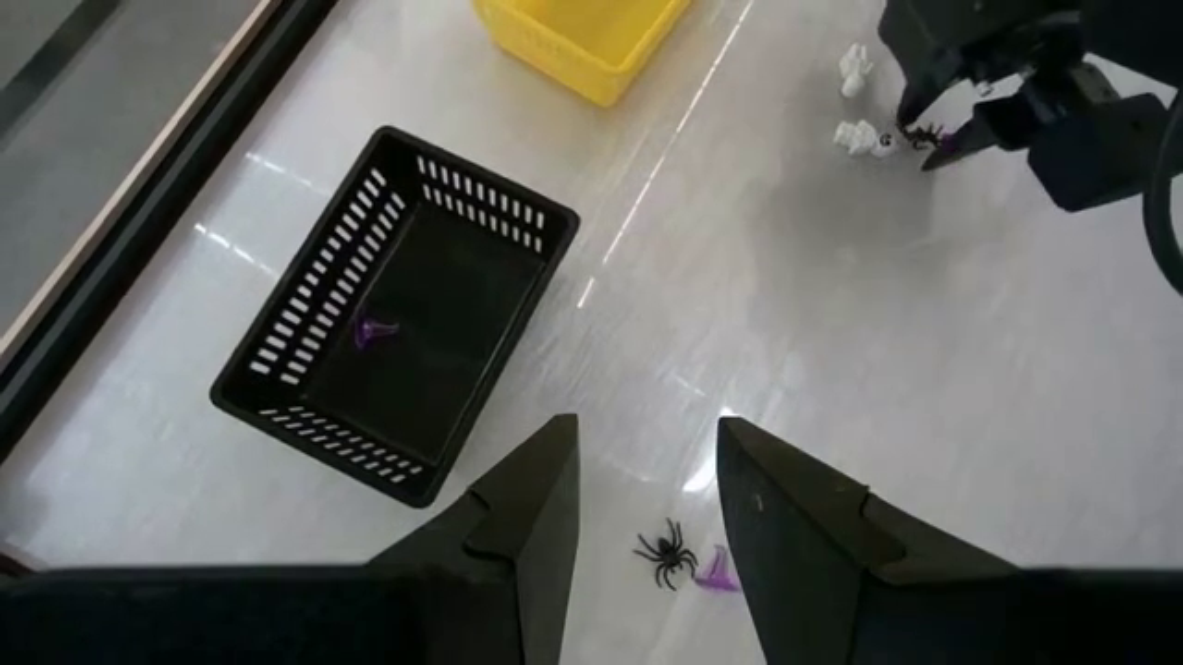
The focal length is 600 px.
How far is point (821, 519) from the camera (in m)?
0.07
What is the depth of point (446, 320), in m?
0.33
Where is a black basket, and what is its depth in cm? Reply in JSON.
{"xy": [372, 353], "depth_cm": 32.1}
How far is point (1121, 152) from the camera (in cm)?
24.9
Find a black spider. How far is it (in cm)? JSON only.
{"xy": [668, 555], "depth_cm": 30.8}
